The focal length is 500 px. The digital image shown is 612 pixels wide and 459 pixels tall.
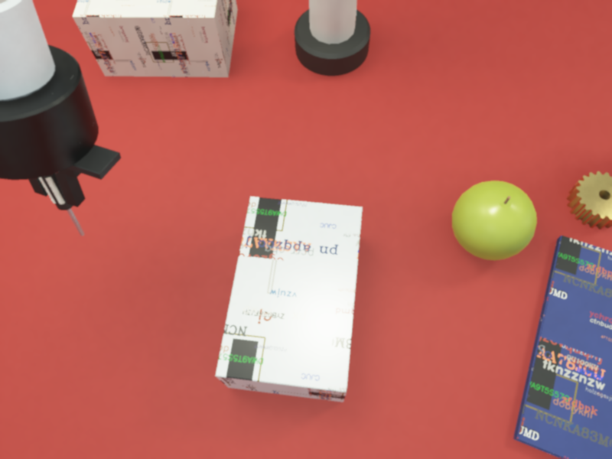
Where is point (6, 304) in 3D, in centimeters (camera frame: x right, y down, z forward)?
(-28.5, 7.2, 47.8)

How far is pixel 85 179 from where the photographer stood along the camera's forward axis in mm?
536

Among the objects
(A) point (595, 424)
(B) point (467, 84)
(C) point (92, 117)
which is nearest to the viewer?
(C) point (92, 117)

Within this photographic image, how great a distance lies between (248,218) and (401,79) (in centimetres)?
27.1

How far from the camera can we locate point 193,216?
1.685 feet

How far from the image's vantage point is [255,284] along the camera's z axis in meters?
0.41

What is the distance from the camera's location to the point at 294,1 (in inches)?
25.32

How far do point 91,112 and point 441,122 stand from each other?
37.1cm

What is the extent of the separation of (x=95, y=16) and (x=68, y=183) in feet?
0.84

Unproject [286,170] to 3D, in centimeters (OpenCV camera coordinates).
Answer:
(-2.1, -6.3, 53.4)

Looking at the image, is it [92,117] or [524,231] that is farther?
[524,231]

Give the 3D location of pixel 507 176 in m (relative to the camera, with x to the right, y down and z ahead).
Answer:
(0.210, -0.055, 0.524)

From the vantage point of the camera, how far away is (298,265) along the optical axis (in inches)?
16.57

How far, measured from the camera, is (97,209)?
520 millimetres

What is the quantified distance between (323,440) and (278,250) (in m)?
0.16

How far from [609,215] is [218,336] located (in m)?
0.39

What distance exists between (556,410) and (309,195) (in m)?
0.29

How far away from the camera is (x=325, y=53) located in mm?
558

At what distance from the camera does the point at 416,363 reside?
0.44 metres

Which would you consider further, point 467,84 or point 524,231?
point 467,84

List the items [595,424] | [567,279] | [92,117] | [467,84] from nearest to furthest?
[92,117] → [595,424] → [567,279] → [467,84]

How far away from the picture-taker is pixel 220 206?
0.52 metres

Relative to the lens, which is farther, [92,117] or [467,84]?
[467,84]
